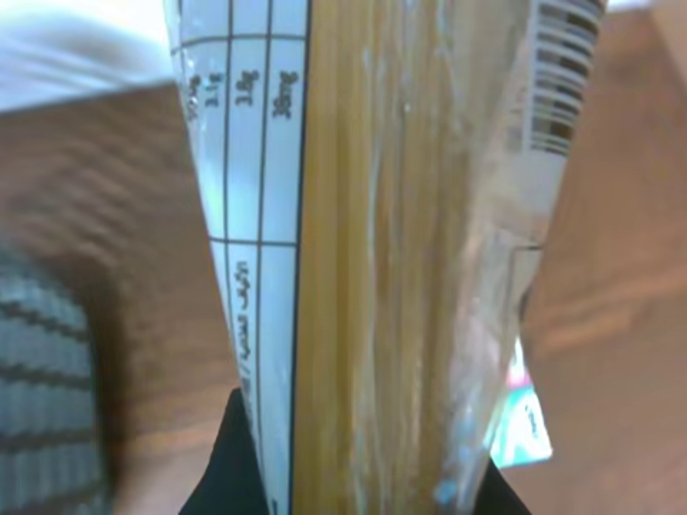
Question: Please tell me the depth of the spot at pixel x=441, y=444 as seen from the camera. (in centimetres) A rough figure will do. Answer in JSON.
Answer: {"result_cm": 6}

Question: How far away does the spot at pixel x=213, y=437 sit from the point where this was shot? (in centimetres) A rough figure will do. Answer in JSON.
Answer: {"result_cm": 38}

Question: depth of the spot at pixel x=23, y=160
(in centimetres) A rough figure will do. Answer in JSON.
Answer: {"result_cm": 45}

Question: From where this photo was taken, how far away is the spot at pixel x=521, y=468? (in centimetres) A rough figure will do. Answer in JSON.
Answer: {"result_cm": 37}

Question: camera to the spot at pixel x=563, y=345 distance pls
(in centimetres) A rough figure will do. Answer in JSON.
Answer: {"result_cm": 40}

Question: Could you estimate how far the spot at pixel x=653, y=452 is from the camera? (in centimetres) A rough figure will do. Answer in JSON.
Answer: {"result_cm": 38}

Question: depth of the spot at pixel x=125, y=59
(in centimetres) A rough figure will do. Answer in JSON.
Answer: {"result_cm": 45}

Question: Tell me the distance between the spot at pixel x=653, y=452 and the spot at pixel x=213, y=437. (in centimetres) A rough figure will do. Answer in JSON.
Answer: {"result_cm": 37}

